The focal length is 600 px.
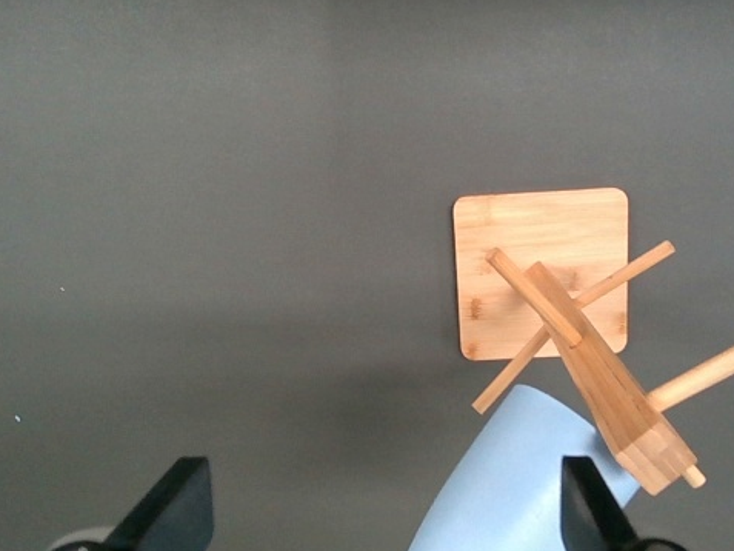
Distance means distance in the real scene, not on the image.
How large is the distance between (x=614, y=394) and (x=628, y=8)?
15.36 inches

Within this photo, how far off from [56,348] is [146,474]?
164 millimetres

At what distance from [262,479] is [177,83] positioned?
1.344 feet

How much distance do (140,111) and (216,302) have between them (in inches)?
7.69

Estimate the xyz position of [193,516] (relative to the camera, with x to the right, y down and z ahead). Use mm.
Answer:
(-41, 57, 145)

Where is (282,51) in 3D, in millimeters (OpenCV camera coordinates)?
(-77, -205, 548)

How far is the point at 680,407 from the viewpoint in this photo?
1.890 ft

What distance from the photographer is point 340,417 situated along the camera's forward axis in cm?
62.1

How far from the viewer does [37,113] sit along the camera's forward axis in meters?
0.59

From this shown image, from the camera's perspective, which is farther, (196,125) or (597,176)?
(196,125)

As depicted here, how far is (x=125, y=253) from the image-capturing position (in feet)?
2.00

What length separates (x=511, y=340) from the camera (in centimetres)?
57.6

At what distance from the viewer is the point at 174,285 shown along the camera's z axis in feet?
2.00

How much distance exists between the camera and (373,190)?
1.857ft

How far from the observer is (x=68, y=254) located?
2.023 feet

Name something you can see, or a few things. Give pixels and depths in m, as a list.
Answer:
- cup [510,536]: 0.261 m

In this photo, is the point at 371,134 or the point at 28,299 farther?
the point at 28,299

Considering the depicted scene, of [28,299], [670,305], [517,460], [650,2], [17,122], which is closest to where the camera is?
[517,460]
